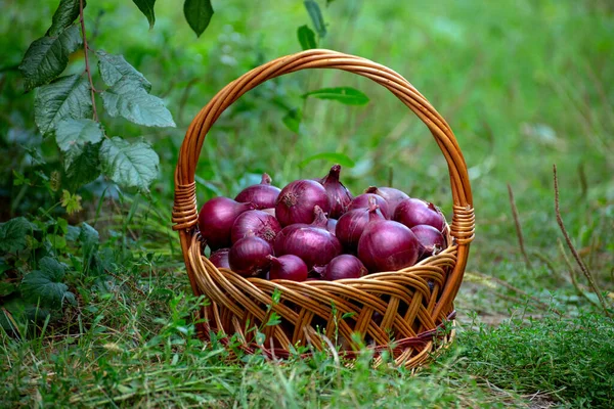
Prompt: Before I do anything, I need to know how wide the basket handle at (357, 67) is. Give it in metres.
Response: 0.297 m.

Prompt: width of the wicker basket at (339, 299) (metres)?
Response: 0.319 m.

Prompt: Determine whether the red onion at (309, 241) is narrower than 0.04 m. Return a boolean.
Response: False

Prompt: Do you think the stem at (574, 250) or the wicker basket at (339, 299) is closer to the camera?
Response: The wicker basket.

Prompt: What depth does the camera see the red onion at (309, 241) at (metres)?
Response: 1.009 m.

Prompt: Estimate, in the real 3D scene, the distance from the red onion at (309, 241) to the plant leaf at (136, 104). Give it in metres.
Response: 0.232 m.

